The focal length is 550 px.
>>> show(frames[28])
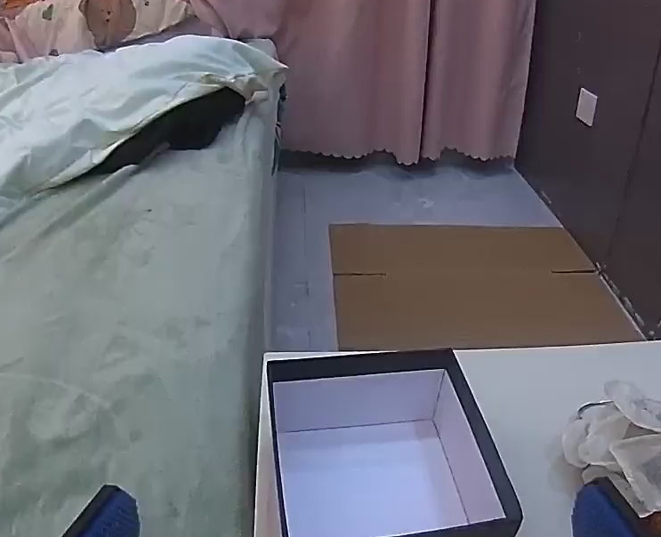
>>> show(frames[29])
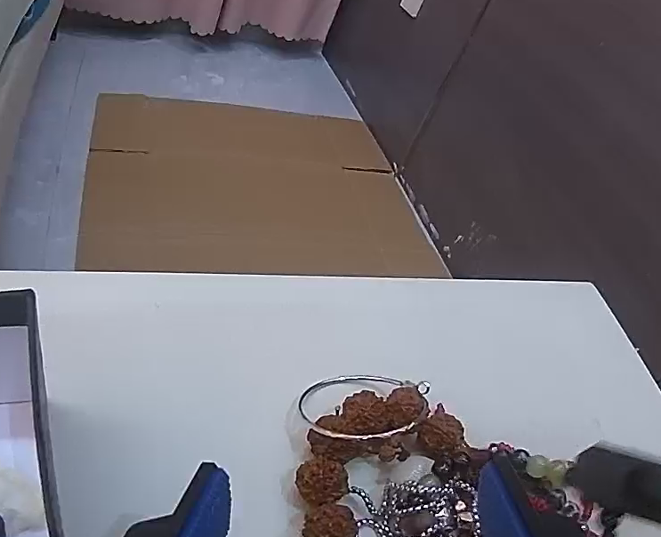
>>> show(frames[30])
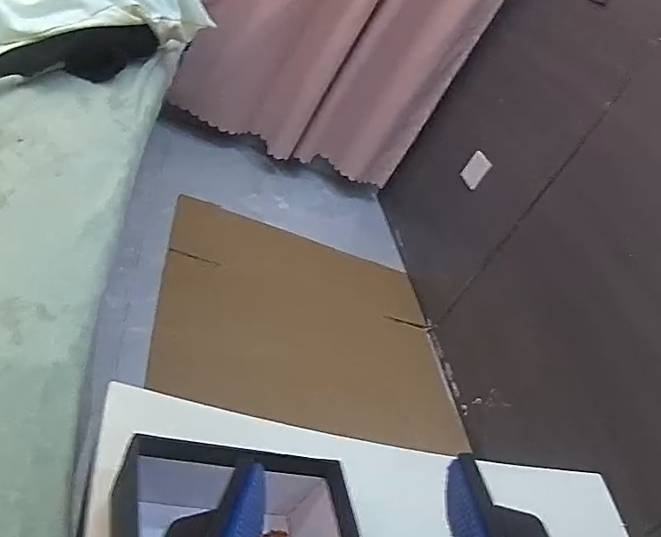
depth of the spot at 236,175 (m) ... 1.60
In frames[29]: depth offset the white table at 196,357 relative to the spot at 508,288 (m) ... -0.10
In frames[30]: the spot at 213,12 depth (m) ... 1.45
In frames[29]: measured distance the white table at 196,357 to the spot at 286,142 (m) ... 1.09
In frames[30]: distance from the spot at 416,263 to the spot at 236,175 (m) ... 0.59
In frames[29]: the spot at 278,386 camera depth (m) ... 0.22
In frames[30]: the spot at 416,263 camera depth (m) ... 1.59
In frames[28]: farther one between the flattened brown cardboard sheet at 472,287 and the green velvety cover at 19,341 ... flattened brown cardboard sheet
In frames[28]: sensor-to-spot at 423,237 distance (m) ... 1.45
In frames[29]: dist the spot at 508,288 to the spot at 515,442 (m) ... 0.11
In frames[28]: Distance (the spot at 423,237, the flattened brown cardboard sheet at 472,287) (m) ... 0.24
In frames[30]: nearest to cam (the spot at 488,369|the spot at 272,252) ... spot at 488,369
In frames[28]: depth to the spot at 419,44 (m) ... 1.54
